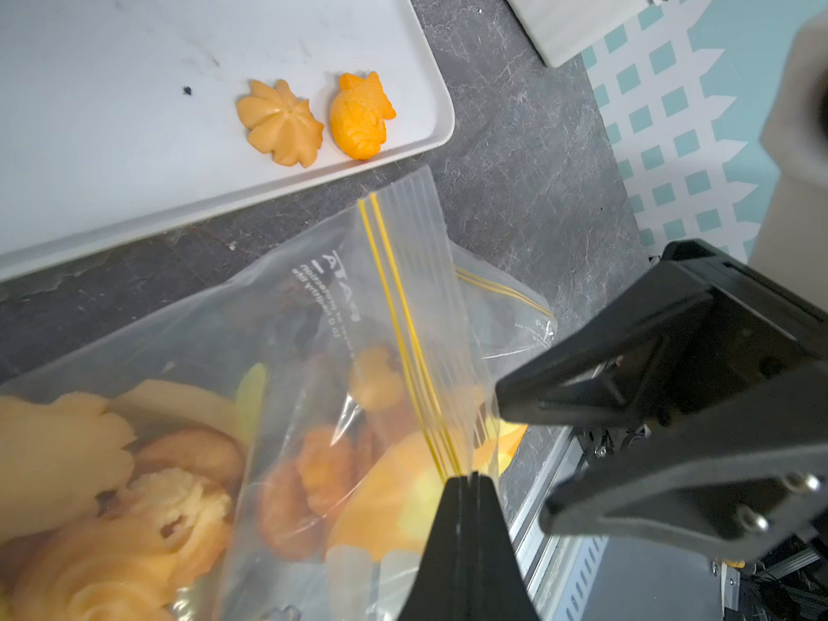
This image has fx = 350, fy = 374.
Is the white tray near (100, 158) located on the left relative to the gripper in this image? (Y/N) Y
The white tray relative to the end effector axis, up/down, as seen from the wrist camera? Tell me briefly. Target offset 7 centimeters up.
In gripper-forward terms, how far away is the white tray from the tips? Tell me briefly. About 9 centimeters.
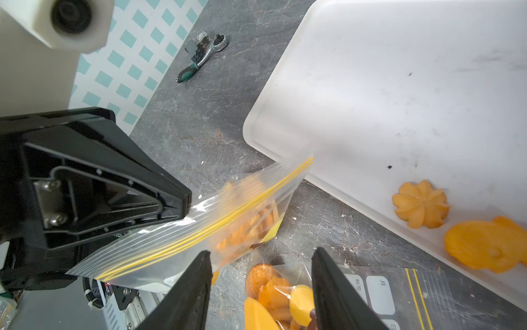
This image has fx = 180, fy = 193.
Is the white tray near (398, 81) located on the left relative to the gripper in this image? (Y/N) N
The white tray relative to the end effector axis, up/down, as seen from the wrist camera? Tell me briefly. Target offset 7 centimeters up.
In gripper-forward terms, how far away is the white tray from the tips? Tell me briefly. About 18 centimeters.
